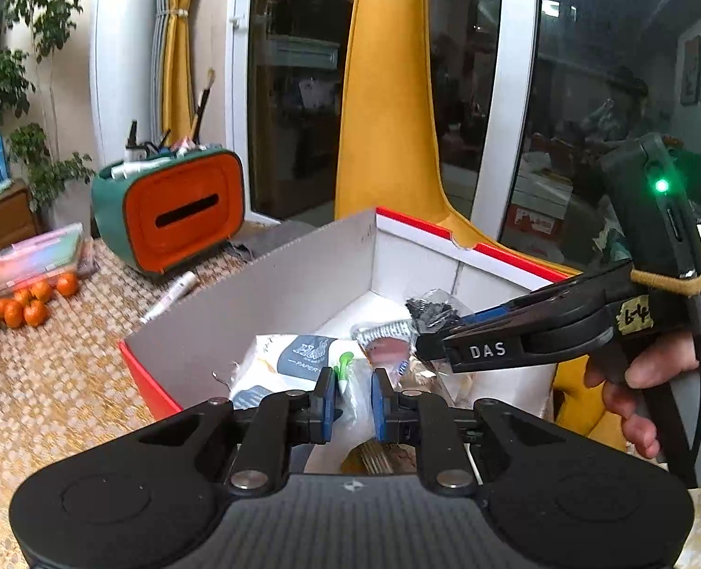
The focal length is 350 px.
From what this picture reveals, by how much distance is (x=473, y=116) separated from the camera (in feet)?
3.271

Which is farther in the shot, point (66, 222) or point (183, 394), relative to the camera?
point (66, 222)

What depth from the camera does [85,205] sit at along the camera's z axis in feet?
4.051

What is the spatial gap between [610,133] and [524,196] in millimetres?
380

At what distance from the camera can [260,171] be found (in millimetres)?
1584

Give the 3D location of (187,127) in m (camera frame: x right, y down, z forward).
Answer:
(-0.699, -0.678, 1.287)

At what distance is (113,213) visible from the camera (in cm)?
34.0

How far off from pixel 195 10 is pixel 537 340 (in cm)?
169.4

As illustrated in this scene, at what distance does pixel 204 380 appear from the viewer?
9.49 inches

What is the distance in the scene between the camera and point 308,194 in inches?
72.24

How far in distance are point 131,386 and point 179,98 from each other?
1.370 m

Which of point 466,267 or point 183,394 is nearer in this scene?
point 183,394

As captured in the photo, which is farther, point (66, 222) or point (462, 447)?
point (66, 222)

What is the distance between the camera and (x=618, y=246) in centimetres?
105.1

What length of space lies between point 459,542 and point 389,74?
0.520 meters

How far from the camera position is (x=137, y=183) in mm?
329

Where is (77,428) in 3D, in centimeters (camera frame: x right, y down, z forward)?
(-24.0, 12.4, 22.0)
